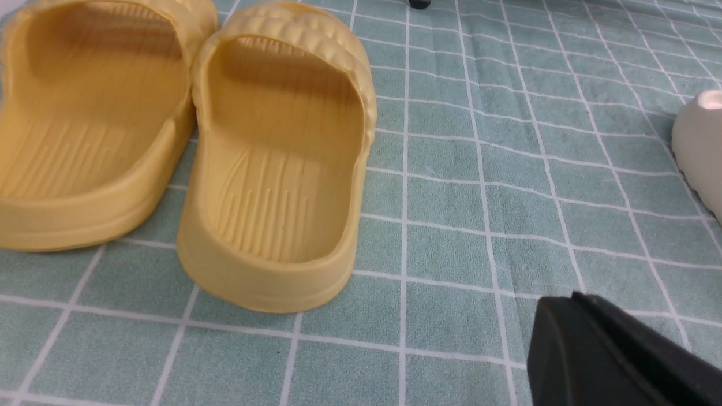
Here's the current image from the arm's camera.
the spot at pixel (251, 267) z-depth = 0.21 m.
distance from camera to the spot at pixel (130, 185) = 0.24 m.
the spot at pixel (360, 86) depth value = 0.28 m.
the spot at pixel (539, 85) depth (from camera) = 0.41 m.
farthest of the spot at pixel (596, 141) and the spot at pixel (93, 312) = The spot at pixel (596, 141).
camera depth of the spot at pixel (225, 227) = 0.24 m.
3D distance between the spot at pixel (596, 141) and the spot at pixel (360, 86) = 0.19 m.
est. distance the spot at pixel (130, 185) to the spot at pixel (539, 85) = 0.32 m.
